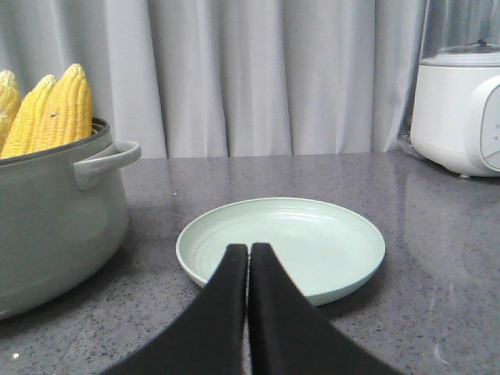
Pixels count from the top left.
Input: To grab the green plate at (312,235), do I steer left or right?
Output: right
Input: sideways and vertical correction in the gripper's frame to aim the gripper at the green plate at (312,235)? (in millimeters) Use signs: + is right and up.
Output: (68, -139)
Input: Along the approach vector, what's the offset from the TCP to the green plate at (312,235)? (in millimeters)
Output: 263
